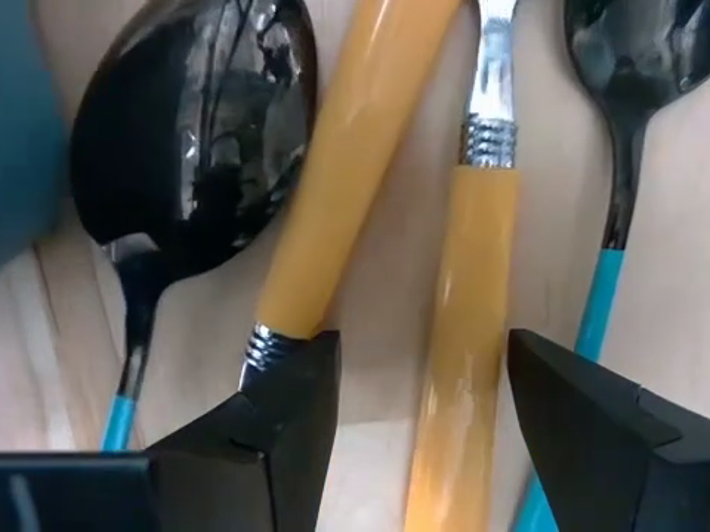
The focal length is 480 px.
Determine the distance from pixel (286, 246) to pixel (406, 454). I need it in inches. 2 inches
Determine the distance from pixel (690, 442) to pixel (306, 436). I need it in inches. 2 inches
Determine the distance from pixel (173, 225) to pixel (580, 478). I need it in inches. 3 inches
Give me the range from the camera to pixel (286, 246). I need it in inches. 4 inches
